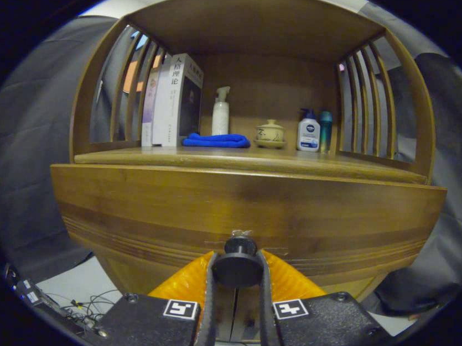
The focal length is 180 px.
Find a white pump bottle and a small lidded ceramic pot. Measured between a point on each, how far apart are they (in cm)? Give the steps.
White pump bottle: pixel (220, 113), depth ≈ 44.3 cm
Small lidded ceramic pot: pixel (270, 134), depth ≈ 42.0 cm
Offset across the image ≈ 14.9 cm
Depth offset = 44.3 - 42.0 = 2.3 cm
Distance = √(offset across the image² + depth offset²) = √(14.9² + 2.3²) = 15.1 cm
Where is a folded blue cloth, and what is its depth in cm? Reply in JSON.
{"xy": [217, 141], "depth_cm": 36.7}
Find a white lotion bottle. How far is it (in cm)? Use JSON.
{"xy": [307, 131], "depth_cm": 45.2}
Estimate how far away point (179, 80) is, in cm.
31.5
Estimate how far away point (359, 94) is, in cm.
32.4
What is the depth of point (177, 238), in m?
0.155
